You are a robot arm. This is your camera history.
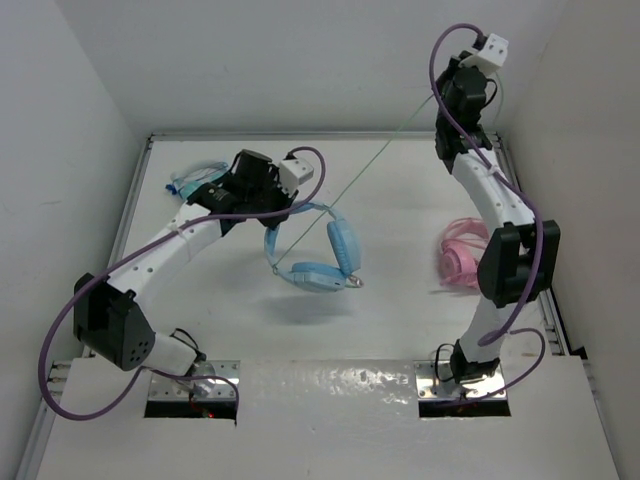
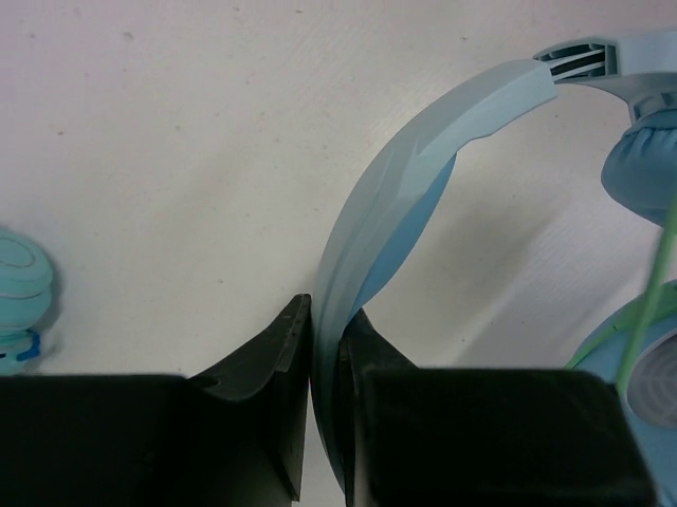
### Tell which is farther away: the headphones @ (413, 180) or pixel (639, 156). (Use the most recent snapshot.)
pixel (639, 156)

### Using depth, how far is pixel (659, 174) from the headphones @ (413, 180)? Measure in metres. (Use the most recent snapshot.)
0.085

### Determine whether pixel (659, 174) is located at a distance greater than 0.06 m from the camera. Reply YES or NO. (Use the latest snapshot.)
YES

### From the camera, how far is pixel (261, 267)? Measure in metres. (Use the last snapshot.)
0.343

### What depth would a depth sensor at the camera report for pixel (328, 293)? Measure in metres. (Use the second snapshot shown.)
0.113

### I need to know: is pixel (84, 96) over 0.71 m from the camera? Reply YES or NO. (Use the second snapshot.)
NO

